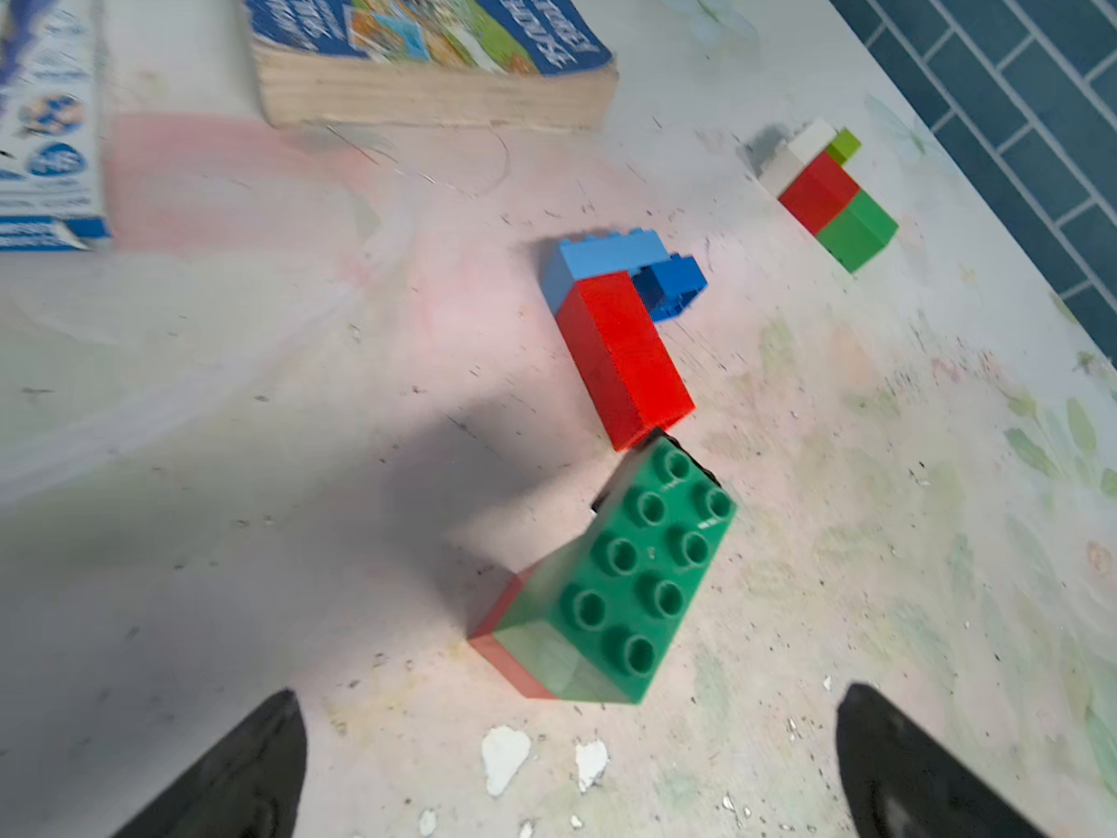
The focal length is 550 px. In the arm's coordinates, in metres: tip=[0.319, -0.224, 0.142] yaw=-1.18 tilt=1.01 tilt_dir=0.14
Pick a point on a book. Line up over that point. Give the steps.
Book: pixel (401, 27)
Spot straight below the gripper: (438, 695)
Offset right in the picture: about -0.059 m
Offset up in the picture: about 0.293 m
Picture right, in the arm's axes = (cos(yaw), sin(yaw)) = (cos(-1.18), sin(-1.18)) = (0.381, -0.925)
Picture up, in the arm's axes = (-sin(yaw), cos(yaw)) = (0.925, 0.381)
Move = offset right * picture right + offset up * picture up = -0.059 * (0.381, -0.925) + 0.293 * (0.925, 0.381) = (0.249, 0.166) m
New position = tip + move = (0.319, -0.224) + (0.249, 0.166) = (0.568, -0.058) m
Length of the move = sqrt(0.249^2 + 0.166^2) = 0.299 m
Already lined up (within 0.02 m)? 0.299 >= 0.02, so no
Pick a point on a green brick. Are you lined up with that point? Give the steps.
Green brick: pixel (861, 230)
Spot straight below the gripper: (438, 695)
Offset right in the picture: about 0.259 m
Offset up in the picture: about 0.269 m
Picture right, in the arm's axes = (cos(yaw), sin(yaw)) = (cos(-1.18), sin(-1.18)) = (0.381, -0.925)
Picture up, in the arm's axes = (-sin(yaw), cos(yaw)) = (0.925, 0.381)
Move = offset right * picture right + offset up * picture up = 0.259 * (0.381, -0.925) + 0.269 * (0.925, 0.381) = (0.348, -0.137) m
New position = tip + move = (0.319, -0.224) + (0.348, -0.137) = (0.667, -0.361) m
Length of the move = sqrt(0.348^2 + (-0.137)^2) = 0.374 m
Lined up (within 0.02 m)? 0.374 >= 0.02, so no
